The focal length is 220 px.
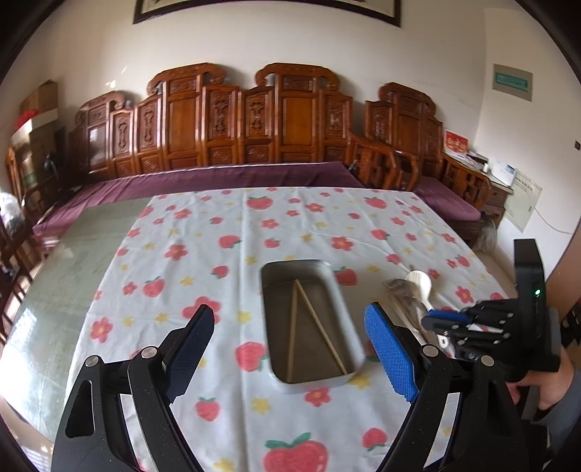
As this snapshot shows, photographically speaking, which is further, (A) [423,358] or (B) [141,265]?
(B) [141,265]

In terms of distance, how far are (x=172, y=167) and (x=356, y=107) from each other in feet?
4.136

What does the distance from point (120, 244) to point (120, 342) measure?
0.986 feet

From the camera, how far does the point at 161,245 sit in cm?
47.7

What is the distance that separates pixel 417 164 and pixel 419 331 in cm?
81.4

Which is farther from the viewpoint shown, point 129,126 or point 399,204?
point 129,126

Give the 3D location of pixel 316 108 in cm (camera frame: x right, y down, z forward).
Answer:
(15.8, -84.9, 117.4)

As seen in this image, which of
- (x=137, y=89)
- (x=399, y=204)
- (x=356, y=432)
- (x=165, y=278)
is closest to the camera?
(x=356, y=432)

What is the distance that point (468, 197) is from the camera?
114.3 cm

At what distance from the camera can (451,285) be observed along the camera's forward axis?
0.425 meters

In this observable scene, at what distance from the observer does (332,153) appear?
4.315 ft

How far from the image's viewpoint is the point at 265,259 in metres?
0.467

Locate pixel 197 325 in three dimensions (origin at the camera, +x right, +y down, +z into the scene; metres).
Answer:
(-0.044, 0.037, 0.095)

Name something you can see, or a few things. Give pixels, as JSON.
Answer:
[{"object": "metal tray", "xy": [276, 378]}]

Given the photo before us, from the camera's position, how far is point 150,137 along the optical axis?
1091 mm

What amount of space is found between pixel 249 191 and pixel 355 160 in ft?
2.621

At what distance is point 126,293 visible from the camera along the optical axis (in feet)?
1.169

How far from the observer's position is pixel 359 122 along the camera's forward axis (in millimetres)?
1292
